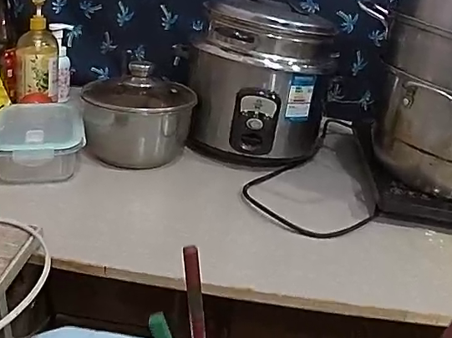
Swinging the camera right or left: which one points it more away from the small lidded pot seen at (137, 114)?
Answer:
right
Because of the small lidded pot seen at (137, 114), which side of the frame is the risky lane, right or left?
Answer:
left
